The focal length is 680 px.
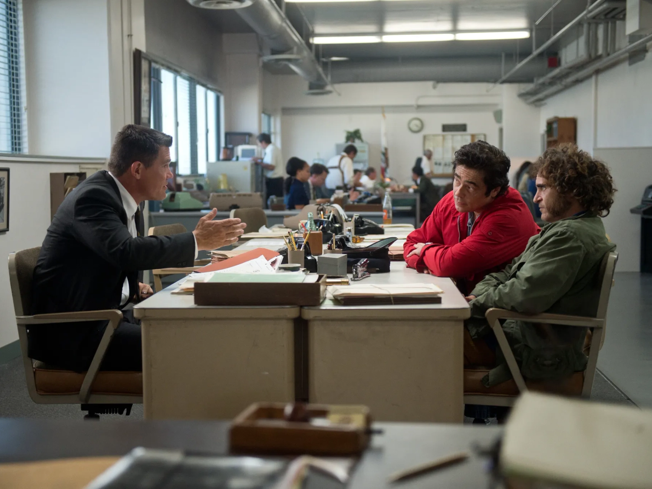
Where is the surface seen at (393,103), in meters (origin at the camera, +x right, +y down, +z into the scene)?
(1.68, -3.50, 16.87)

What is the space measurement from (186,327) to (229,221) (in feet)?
2.30

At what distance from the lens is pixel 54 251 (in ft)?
7.73

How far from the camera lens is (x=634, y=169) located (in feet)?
26.5

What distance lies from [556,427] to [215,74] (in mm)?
11332

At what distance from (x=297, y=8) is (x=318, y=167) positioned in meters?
2.76

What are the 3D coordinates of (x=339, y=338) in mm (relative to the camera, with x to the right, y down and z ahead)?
(41, 275, 1985)

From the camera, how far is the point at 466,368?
228 centimetres

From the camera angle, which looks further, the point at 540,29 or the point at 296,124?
the point at 296,124

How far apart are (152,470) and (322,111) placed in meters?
16.7

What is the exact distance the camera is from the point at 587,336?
2.37 metres

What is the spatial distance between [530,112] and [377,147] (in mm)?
3724

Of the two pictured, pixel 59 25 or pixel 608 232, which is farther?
pixel 608 232

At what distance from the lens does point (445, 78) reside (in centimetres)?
1384

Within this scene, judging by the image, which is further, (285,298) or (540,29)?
(540,29)

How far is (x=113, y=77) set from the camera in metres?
5.58

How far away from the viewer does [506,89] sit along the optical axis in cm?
1599

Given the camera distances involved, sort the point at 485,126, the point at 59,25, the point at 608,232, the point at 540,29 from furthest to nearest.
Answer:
1. the point at 485,126
2. the point at 540,29
3. the point at 608,232
4. the point at 59,25

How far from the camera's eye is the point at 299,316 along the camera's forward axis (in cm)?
200

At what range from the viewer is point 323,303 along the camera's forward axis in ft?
6.73

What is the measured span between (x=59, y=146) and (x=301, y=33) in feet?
25.2

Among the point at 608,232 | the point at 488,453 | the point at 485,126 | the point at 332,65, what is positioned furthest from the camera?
the point at 485,126

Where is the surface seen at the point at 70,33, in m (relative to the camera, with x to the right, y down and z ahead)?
(-2.07, -1.71, 5.45)
